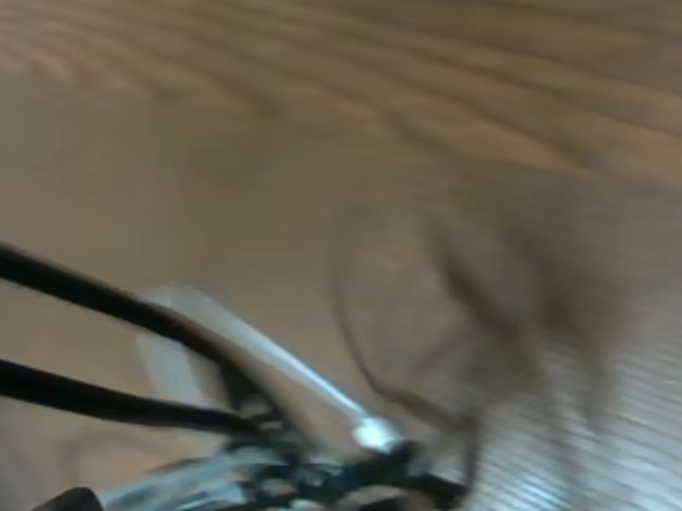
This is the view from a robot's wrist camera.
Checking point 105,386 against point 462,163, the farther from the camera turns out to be point 105,386.
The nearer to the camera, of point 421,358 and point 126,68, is point 421,358.
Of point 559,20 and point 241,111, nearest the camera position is point 559,20.
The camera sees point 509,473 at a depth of 25.6 cm.
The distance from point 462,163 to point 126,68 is 24.0 cm.
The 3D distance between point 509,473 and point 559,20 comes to 17.5 cm.
